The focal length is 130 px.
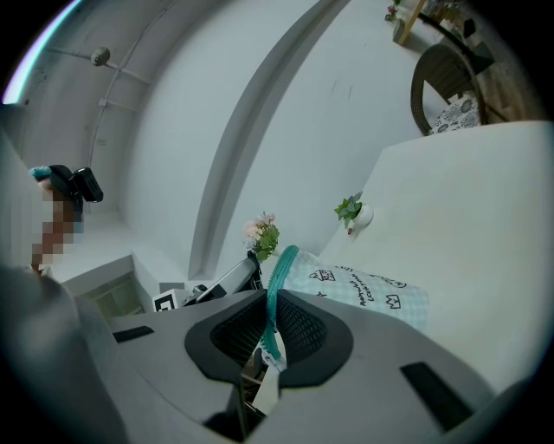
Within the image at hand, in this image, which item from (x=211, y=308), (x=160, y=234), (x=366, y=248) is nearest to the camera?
(x=211, y=308)

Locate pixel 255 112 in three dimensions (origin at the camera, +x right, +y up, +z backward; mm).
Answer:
(-113, 690, -655)

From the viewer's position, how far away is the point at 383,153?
0.338 metres

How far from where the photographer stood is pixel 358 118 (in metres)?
0.531

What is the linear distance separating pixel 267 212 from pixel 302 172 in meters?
0.305

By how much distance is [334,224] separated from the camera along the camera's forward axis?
0.679 metres

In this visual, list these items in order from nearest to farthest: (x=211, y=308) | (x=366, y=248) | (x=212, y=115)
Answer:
(x=211, y=308) → (x=366, y=248) → (x=212, y=115)

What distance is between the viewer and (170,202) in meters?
0.771

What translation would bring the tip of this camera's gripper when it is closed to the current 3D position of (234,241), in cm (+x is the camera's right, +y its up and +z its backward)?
(-26.4, -6.3, -75.3)

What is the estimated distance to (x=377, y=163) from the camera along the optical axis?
359 mm

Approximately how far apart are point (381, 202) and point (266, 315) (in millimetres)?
352

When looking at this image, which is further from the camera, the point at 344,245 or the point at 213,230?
the point at 213,230

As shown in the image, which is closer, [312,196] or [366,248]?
[366,248]

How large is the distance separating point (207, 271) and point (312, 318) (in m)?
1.150

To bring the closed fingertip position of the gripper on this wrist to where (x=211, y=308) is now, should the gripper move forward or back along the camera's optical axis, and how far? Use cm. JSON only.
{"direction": "back", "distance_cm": 3.8}

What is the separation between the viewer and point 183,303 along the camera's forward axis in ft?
0.475

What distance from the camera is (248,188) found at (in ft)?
2.503

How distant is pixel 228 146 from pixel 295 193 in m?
0.479

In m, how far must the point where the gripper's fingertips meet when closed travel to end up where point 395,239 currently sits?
0.236

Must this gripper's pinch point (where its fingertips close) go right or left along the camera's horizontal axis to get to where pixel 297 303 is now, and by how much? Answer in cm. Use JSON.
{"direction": "right", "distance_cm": 2.2}

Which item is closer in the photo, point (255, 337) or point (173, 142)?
point (255, 337)

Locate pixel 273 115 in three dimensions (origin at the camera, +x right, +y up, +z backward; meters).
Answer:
(-0.001, 0.641, -0.640)

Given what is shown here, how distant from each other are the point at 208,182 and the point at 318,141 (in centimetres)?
65.4

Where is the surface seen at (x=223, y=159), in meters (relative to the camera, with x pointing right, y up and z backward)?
(-0.296, 0.384, -0.694)

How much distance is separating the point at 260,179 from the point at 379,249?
67.1 cm

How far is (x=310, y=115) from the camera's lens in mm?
594

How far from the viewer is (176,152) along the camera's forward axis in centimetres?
68.5
